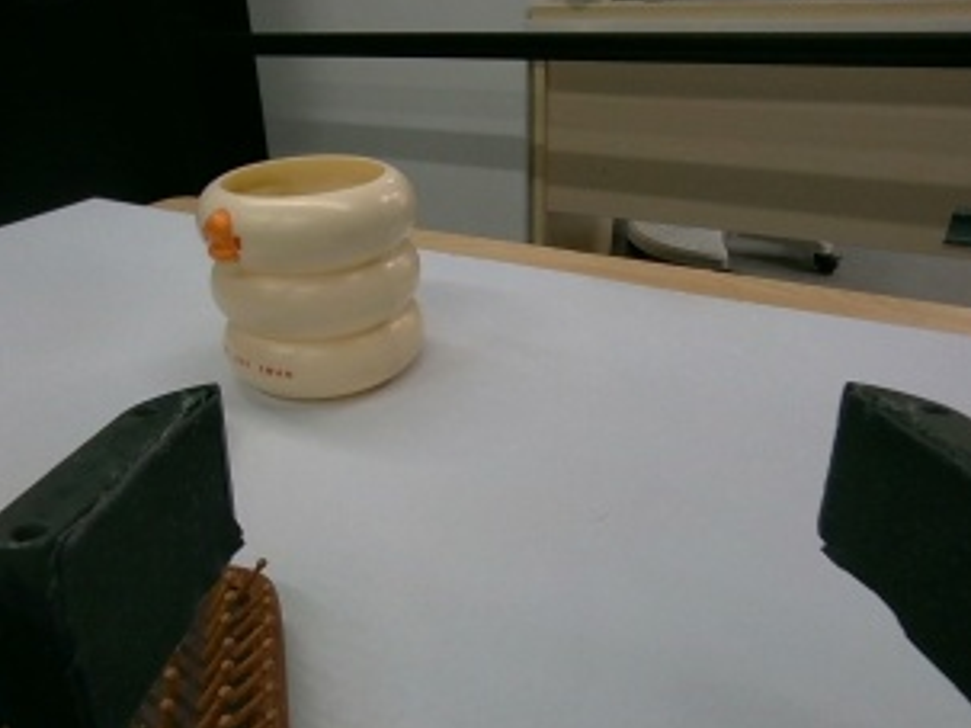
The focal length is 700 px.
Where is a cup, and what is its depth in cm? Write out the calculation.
Pixel: (312, 277)
Opposite edges: (213, 284), (418, 270)
Apparent size = sqrt((418 - 213)^2 + (284 - 270)^2) = 205 px
Actual size: about 9.5 cm
Distance = focal length * actual size / apparent size = 700 * 9.5 / 205 = 32.4 cm
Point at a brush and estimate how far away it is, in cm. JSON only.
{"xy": [229, 675], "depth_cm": 18.5}
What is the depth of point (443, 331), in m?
0.403
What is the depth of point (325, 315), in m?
0.315
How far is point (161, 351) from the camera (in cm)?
39.4
